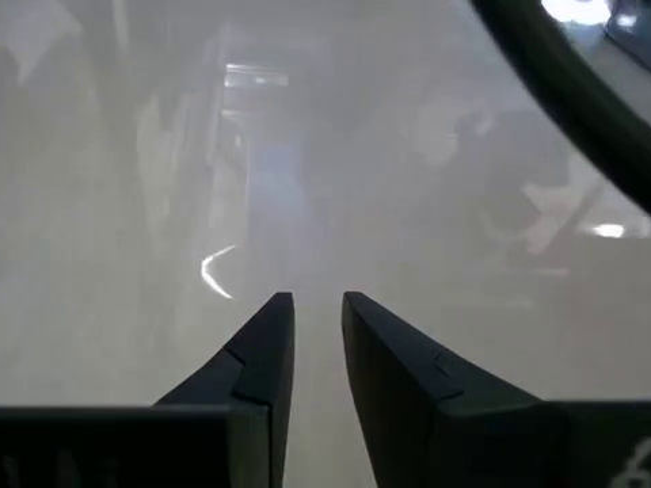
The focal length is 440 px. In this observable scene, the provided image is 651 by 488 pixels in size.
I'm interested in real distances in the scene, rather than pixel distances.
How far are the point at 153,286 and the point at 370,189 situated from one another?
0.401 feet

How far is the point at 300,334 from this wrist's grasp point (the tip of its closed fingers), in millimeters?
64

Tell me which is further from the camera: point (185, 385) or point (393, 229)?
point (393, 229)

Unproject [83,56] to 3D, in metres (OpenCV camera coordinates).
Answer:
(-0.175, -0.136, 0.303)

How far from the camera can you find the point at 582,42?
436 mm

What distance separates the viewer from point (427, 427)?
0.065 meters

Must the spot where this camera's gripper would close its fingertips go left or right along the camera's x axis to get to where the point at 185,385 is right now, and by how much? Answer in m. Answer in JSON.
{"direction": "left", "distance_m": 0.021}

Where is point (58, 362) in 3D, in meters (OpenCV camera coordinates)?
(-0.094, 0.042, 0.147)

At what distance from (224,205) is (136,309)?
6.9cm

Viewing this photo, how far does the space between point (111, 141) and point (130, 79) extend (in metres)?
0.074

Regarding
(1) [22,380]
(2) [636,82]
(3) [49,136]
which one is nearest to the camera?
(1) [22,380]

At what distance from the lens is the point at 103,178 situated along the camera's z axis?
8.48 inches

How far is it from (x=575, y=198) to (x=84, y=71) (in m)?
0.320

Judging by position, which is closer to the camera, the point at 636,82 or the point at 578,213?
the point at 578,213

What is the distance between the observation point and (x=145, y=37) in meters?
0.333

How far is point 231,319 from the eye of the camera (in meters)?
0.171

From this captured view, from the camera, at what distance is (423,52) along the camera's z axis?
363 mm

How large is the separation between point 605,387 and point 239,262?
0.151 meters

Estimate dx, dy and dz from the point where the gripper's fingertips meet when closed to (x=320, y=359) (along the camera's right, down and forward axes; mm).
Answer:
(-3, 25, 55)

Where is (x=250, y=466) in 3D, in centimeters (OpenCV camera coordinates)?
(-0.7, 2.0, 4.0)

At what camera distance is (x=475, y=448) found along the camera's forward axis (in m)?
0.054

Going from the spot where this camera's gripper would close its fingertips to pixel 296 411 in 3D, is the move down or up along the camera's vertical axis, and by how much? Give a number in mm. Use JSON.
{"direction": "down", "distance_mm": 39}

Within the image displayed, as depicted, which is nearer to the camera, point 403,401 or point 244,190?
point 403,401

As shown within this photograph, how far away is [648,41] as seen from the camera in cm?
39.7

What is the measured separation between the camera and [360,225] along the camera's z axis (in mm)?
217

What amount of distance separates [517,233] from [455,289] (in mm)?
56

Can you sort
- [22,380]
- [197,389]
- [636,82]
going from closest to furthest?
[197,389], [22,380], [636,82]
